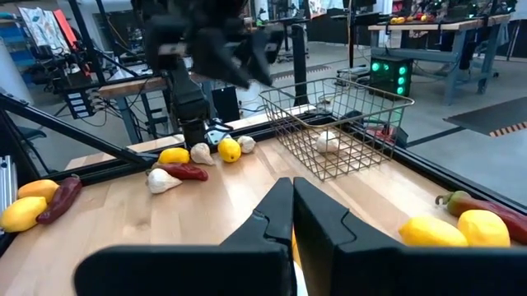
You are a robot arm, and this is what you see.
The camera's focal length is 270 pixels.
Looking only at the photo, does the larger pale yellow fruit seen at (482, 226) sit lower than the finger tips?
Yes.
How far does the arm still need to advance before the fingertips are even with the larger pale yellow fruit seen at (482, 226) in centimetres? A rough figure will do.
16 cm.
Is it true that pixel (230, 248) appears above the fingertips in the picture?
No.
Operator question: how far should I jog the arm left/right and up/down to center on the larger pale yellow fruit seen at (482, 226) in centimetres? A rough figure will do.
Right 25 cm / down 14 cm.
